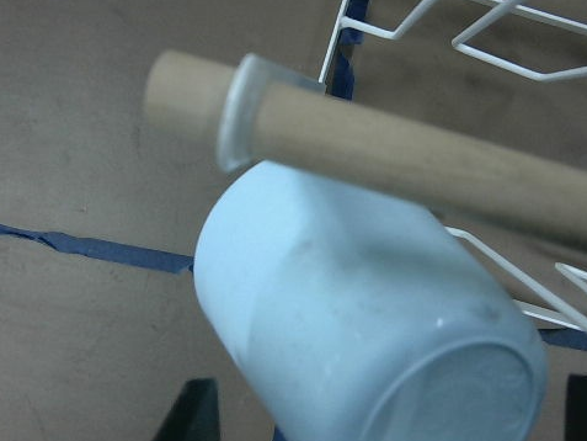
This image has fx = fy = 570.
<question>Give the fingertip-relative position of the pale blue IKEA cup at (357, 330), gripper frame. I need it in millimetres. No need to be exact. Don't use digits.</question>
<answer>ten millimetres to the left, thirty-two millimetres up, thirty-seven millimetres back</answer>
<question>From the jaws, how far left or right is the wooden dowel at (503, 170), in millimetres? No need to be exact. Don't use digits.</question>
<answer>thirteen millimetres to the right</answer>
